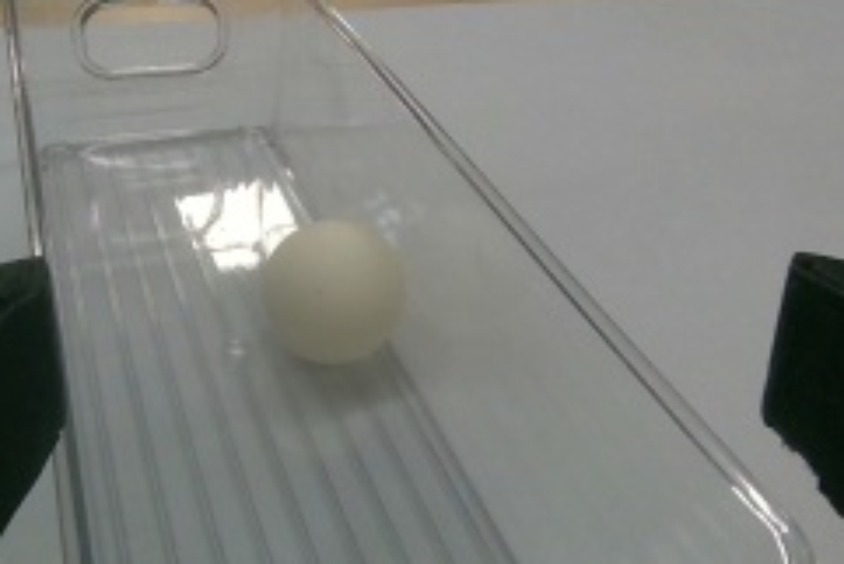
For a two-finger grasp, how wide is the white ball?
about 3.8cm
